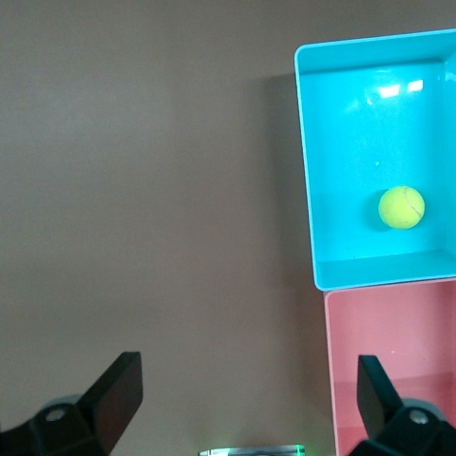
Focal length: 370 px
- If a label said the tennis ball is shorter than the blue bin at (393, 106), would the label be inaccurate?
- No.
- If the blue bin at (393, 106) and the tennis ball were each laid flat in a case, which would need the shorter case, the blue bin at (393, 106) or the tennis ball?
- The tennis ball.
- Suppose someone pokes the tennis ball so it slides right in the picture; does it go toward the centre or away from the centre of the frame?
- Away from the centre.
